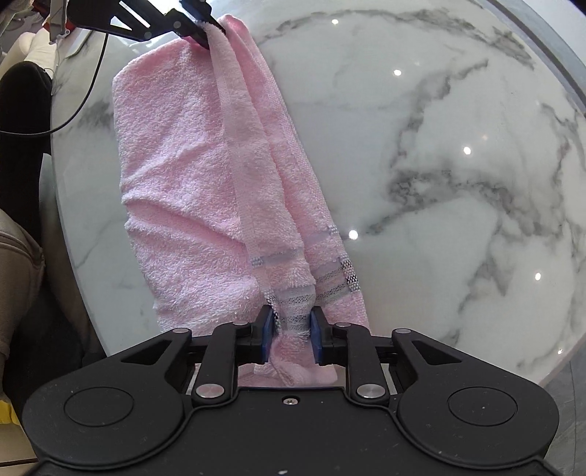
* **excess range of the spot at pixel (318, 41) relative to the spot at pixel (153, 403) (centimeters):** 17.5
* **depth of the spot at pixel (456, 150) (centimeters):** 19.4
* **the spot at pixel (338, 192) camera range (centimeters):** 22.2
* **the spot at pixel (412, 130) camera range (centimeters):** 20.5
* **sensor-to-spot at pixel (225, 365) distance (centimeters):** 7.0
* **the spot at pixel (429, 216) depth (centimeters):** 20.3
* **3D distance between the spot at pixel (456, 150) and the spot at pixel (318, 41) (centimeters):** 18.2
